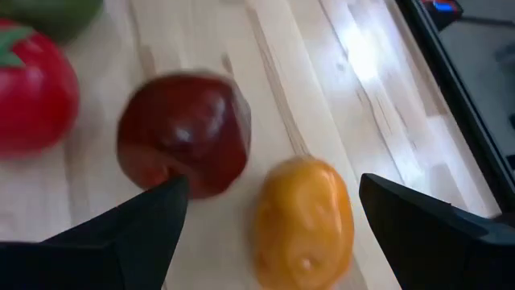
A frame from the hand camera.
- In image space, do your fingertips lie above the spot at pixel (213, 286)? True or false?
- True.
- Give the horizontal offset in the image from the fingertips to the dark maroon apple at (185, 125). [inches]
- For the dark maroon apple at (185, 125): 2 in left.
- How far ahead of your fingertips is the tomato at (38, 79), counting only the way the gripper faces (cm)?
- Approximately 3 cm.
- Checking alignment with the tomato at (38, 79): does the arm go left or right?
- I'd say left.
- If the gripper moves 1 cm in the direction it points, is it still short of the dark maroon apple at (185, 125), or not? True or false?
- True
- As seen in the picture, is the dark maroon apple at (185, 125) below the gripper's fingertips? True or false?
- False.
